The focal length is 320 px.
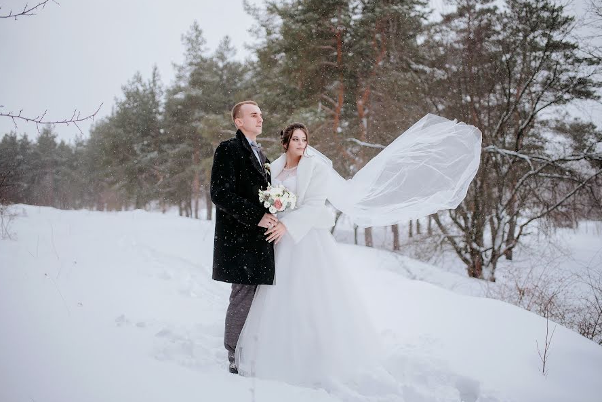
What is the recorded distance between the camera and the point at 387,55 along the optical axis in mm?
10916

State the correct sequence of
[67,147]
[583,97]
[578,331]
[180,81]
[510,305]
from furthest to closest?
[67,147] > [180,81] > [583,97] > [578,331] > [510,305]

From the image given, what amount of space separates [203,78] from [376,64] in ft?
39.6

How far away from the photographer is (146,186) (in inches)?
958

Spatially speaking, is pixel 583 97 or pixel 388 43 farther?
pixel 388 43

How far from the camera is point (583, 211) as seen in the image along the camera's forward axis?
26.0ft

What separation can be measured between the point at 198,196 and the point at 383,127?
17255 mm

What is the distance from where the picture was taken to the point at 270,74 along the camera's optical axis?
526 inches

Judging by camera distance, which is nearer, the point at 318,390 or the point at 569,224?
the point at 318,390

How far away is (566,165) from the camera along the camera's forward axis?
296 inches

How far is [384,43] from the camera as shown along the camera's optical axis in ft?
35.4

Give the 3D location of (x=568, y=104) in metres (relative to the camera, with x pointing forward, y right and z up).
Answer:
(8.96, 7.53, 2.71)

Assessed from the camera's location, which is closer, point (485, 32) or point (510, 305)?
point (510, 305)

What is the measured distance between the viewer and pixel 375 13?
34.4 ft

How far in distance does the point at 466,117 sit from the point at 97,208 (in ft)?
162

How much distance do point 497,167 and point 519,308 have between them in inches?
226

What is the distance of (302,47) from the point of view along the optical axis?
37.2 ft

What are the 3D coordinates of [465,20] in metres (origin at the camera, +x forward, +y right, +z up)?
(8.86, 4.58, 5.03)

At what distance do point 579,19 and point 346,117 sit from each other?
7150mm

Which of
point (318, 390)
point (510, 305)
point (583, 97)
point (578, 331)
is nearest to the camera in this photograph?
point (318, 390)

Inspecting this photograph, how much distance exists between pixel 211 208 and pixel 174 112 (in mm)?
7035

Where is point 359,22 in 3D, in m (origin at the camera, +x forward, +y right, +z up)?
(10.97, 2.02, 6.16)

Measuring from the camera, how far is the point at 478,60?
27.5 ft
